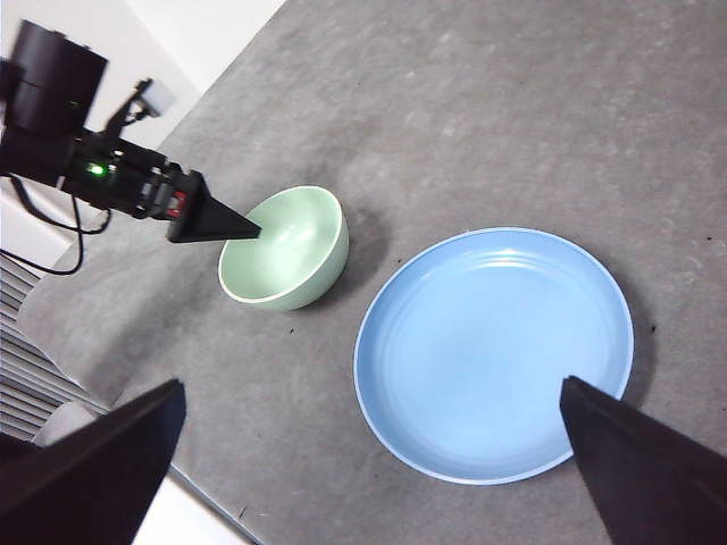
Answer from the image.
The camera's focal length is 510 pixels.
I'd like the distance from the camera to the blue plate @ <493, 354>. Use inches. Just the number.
14.9
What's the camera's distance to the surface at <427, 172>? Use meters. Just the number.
0.525
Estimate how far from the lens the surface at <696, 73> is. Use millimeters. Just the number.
447
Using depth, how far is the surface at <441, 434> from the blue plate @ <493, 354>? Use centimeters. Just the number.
6.9
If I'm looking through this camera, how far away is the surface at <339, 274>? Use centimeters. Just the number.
47.2
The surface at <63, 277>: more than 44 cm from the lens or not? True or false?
true
